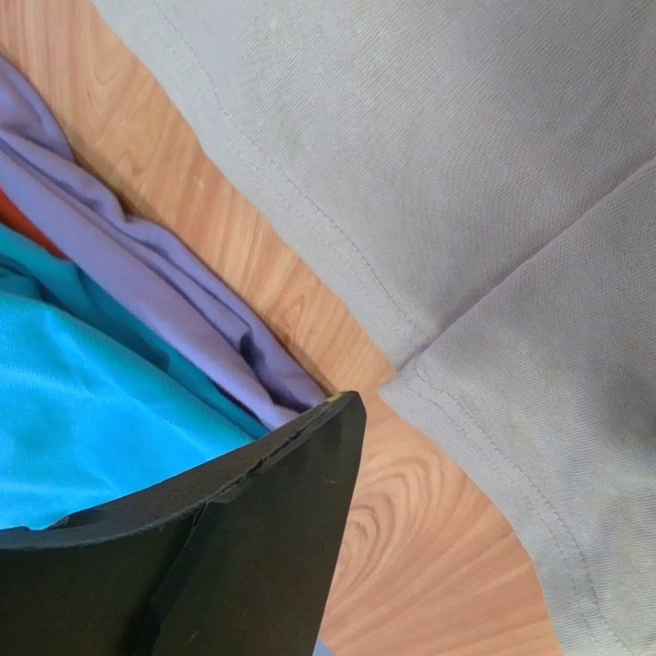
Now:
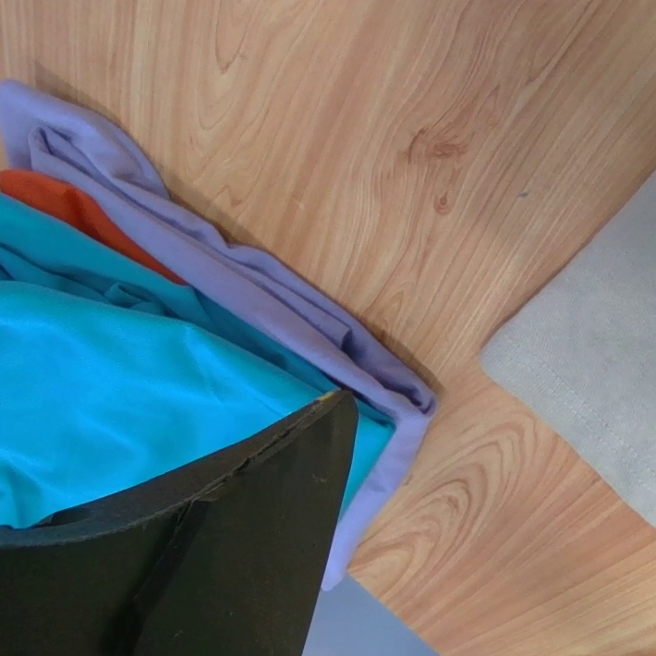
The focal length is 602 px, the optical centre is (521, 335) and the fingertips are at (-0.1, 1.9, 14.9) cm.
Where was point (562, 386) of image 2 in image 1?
[469, 424]
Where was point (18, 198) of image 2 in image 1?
out of view
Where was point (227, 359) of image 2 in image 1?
[94, 353]
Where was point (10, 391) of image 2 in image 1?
out of view
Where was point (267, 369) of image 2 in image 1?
[142, 367]
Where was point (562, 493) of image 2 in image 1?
[470, 541]
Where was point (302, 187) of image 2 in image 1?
[200, 162]
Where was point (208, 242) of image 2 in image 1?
[103, 213]
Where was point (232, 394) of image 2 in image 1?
[107, 389]
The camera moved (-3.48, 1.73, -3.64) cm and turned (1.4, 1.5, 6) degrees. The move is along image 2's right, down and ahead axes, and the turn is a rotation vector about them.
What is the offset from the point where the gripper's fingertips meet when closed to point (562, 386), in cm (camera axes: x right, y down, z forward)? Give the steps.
In image 1: (469, 424)
Lens distortion: small
Without the rotation = (469, 424) rotated by (-1.4, -1.5, -6) degrees = (463, 445)
Shift in x = 463 - 562 = -99 px
Pixels from centre = 463 - 521 = -58 px
Depth = (focal length × move right - pixels from centre × move ahead) / shift = (602 × (-3.48) - (-58) × (-3.64)) / (-99) = (-2094.96 - 211.12) / (-99) = -2306.08 / (-99) = 23.3 cm
Right of the camera = (x - centre x) × depth / focal length = (562 - 521) × 23.3 / 602 = 1.6 cm
Down from the camera = (y - centre y) × depth / focal length = (386 - 335) × 23.3 / 602 = 2.0 cm
Offset = (right, down, depth) - fingertips = (1.6, 2.0, 23.3) - (-0.1, 1.9, 14.9) = (1.7, 0.1, 8.4) cm
Between the fingers? no
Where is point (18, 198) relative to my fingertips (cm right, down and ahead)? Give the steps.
In image 1: out of view, so can't triangulate
Depth by eye ≈ 26.4 cm
Right of the camera ≈ -22.4 cm
Down from the camera ≈ -6.1 cm
Offset = (right, down, depth) - fingertips = (-22.4, -6.1, 26.4) - (-0.1, 1.9, 14.9) = (-22.3, -8.0, 11.5) cm
Between the fingers? no
